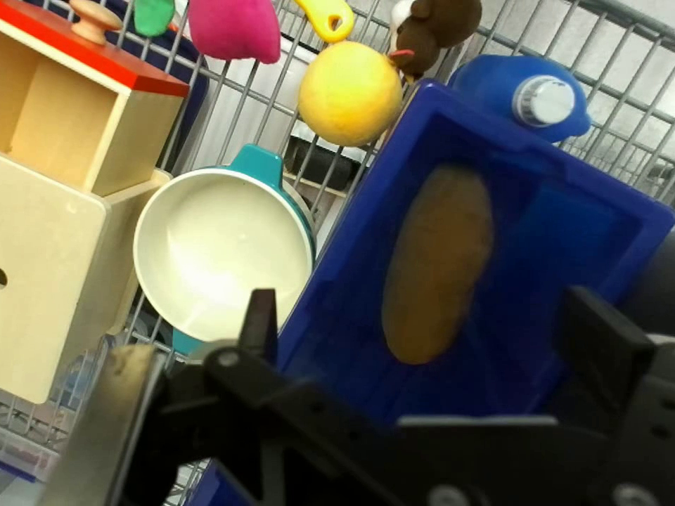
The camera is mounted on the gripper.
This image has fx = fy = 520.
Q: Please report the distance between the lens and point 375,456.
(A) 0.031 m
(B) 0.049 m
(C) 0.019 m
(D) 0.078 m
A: (D) 0.078 m
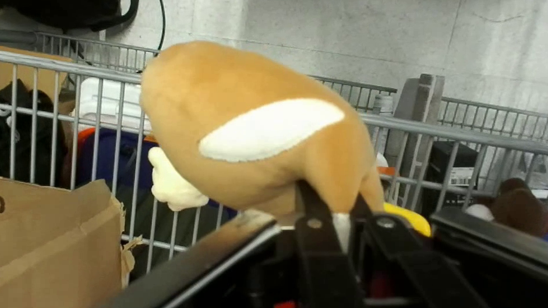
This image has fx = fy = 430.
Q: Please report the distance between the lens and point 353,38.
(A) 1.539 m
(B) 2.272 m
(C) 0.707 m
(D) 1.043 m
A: (D) 1.043 m
